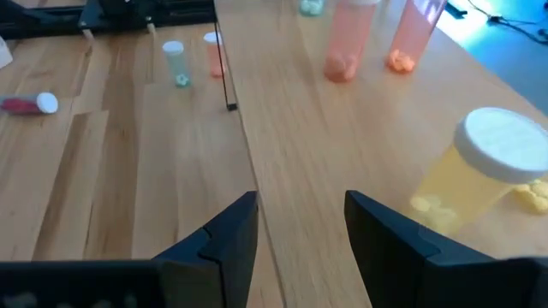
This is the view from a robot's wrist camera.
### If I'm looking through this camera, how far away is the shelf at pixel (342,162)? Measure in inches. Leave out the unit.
6.1

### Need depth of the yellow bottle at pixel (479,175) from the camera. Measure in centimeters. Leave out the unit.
9.0

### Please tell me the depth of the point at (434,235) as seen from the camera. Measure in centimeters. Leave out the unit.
6.8

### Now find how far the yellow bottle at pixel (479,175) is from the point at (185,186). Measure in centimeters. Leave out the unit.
27.9

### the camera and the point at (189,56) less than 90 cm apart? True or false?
true

